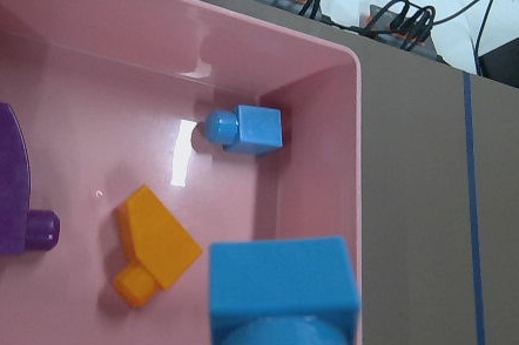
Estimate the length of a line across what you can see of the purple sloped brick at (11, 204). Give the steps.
True size ≈ 7.9 cm
Opposite edges: (5, 254), (21, 130)
Size in pixels = √((21 − 5)² + (254 − 130)²) = 125 px
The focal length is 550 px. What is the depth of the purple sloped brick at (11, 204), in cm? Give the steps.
Distance = focal length × true size / size in pixels = 550 × 7.9 / 125 = 34.8 cm
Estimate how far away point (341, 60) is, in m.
0.415
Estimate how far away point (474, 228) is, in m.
0.548
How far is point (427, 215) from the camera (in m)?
0.527
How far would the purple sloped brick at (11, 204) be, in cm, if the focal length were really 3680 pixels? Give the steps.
Distance = focal length × true size / size in pixels = 3680 × 7.9 / 125 = 232.6 cm
